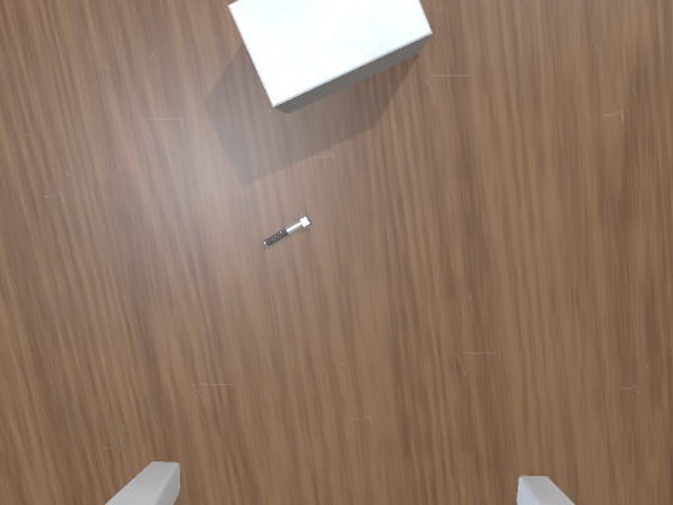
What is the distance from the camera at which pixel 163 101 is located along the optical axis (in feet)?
1.10

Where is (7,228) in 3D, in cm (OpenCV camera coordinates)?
(-20.2, -1.5, 35.2)

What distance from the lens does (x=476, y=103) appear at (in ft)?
1.07

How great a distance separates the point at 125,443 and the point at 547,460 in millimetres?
272

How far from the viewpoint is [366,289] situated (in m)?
0.35

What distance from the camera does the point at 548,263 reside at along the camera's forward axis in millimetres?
341

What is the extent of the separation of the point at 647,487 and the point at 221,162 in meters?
0.33

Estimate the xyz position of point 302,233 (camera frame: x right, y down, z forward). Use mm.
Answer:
(-20, -11, 344)

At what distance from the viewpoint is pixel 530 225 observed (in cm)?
33.8

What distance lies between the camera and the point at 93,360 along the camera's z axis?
1.197ft

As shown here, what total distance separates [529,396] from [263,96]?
0.797 feet

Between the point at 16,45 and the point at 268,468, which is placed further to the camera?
the point at 268,468

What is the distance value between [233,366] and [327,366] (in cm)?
6.0

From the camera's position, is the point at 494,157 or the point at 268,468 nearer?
the point at 494,157

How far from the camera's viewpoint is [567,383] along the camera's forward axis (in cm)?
35.4

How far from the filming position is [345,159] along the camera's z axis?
13.22 inches
